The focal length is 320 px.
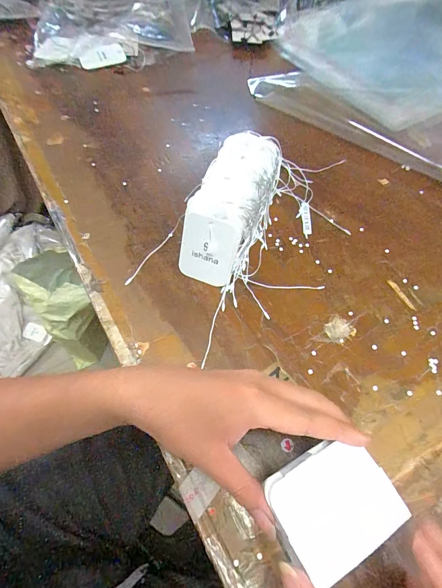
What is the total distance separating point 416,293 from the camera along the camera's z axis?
326 mm

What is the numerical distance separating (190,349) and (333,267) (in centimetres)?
17.4

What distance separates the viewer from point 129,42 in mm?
480

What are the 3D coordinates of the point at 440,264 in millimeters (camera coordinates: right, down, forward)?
(236, -31, 342)

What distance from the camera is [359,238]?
357mm

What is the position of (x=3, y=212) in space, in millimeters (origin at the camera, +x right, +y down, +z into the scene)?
(-747, -281, 1092)

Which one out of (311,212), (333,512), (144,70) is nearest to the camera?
(333,512)

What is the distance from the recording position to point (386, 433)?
0.260 meters

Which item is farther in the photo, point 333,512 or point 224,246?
point 224,246

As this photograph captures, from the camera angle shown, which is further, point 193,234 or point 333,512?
point 193,234

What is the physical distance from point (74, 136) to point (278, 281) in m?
0.337

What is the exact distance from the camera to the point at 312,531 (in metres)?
0.184

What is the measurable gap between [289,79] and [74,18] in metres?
0.380

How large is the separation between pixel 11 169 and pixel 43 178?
0.754 meters

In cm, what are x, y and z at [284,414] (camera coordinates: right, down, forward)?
(4.0, 7.6, 20.1)

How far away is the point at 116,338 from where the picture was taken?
0.292 m

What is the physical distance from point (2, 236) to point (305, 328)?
3.801 ft

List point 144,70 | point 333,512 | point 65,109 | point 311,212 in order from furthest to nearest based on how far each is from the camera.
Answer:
point 144,70, point 65,109, point 311,212, point 333,512

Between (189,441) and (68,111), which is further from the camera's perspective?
(68,111)

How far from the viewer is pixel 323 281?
1.074ft

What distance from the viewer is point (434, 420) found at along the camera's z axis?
266 millimetres

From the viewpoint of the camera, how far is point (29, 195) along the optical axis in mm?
1027

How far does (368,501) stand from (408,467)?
0.271ft
